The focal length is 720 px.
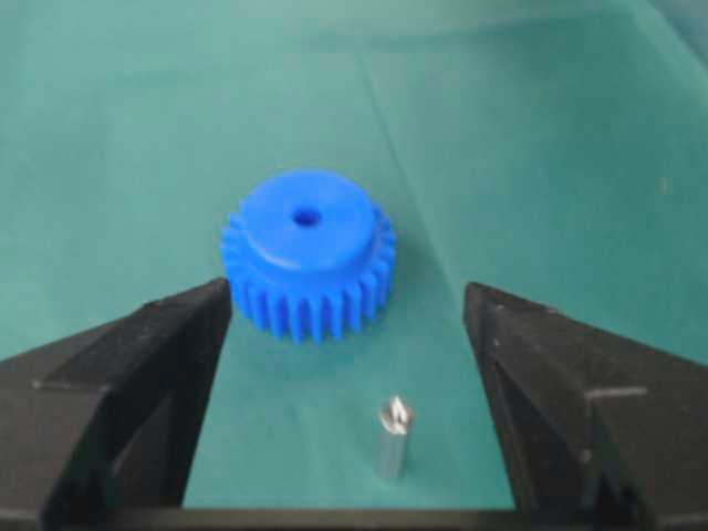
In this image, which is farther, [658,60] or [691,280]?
[658,60]

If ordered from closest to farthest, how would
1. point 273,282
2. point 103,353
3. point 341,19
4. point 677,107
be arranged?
point 103,353
point 273,282
point 677,107
point 341,19

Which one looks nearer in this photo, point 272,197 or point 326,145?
point 272,197

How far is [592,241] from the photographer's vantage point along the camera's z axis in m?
0.36

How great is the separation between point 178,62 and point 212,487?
0.936 feet

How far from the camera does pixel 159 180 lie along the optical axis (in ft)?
1.28

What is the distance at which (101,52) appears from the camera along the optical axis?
18.17 inches

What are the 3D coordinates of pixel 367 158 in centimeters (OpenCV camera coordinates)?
(1.0, -6.6, 40.2)

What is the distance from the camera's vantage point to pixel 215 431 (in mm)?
297

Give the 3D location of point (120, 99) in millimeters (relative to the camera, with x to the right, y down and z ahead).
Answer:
(-138, -107, 433)

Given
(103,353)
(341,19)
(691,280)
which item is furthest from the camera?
(341,19)

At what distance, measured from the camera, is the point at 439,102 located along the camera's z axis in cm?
43.4

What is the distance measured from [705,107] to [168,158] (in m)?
0.32

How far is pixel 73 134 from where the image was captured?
41.2 cm

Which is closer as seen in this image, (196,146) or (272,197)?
(272,197)

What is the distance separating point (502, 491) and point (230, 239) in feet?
0.52

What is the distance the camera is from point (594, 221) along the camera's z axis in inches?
14.72

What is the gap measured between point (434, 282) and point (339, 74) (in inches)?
6.80

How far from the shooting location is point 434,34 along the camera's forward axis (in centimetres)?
47.9

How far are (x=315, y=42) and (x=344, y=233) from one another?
0.698 ft

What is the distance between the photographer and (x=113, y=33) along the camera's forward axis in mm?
475

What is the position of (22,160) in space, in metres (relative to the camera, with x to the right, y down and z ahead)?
(-0.181, -0.064, 0.397)

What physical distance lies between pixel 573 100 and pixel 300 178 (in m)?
0.20
